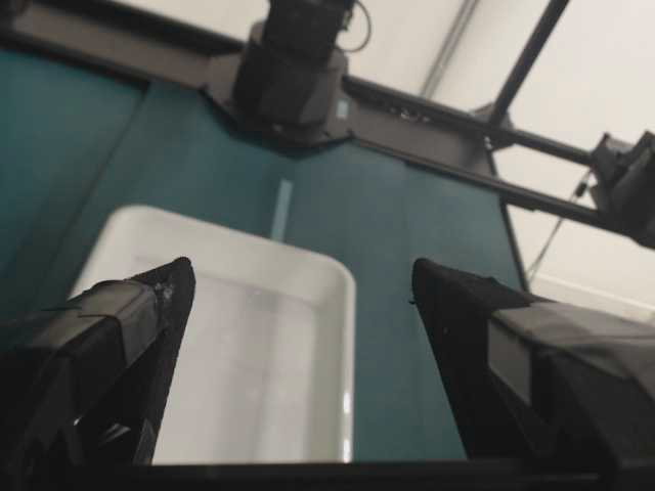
What is the depth value of the surface at (81, 36) (centimeters)? Number only.
80.5
What's the depth to the surface at (567, 94) (centimeters)? Number only.
141.4
What's the distance between the surface at (247, 90) and the surface at (19, 227) (centimeters)? Number only.
32.2
What's the distance to the surface at (573, 33) from the camera position (centimeters)? Number only.
132.8
Need to know the nearer one: the surface at (247, 90) or the surface at (19, 227).
surface at (19, 227)
At what distance from the camera does the surface at (47, 194) appear (centimeters)? Number only.
59.6
